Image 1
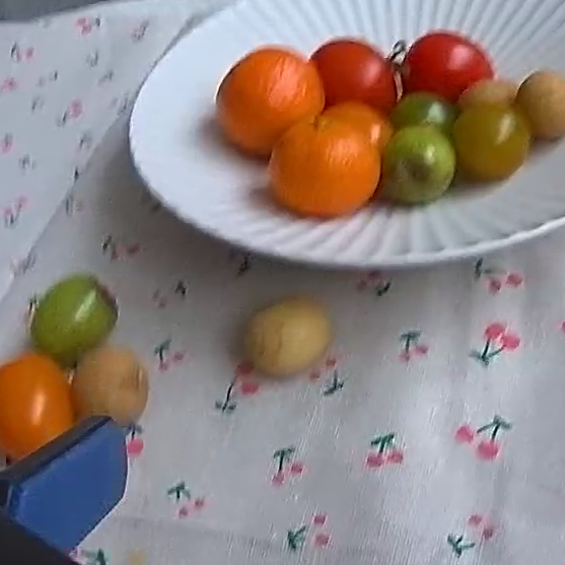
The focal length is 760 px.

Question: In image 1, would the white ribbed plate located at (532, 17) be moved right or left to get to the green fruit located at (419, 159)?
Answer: left

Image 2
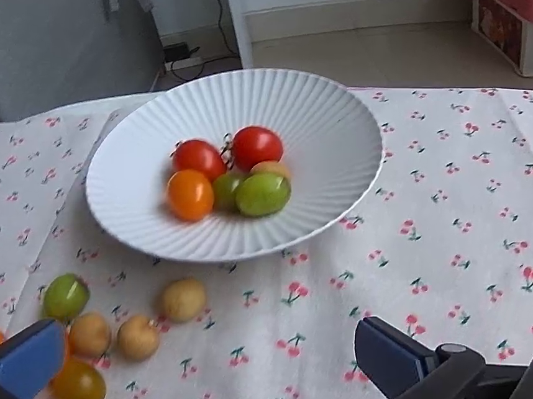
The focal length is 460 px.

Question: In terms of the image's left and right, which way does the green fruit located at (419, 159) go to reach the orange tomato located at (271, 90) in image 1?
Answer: left

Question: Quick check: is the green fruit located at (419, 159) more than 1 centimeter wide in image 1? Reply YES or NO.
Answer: YES.

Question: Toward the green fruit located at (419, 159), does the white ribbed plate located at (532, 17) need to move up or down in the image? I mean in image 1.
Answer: down

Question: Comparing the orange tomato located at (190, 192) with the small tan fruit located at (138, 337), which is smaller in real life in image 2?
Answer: small tan fruit

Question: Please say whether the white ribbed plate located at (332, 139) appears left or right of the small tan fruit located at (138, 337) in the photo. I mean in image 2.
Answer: right

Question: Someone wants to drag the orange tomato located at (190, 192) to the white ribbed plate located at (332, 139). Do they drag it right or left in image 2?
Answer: right

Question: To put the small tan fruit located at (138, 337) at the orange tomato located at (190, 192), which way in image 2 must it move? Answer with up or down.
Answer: up

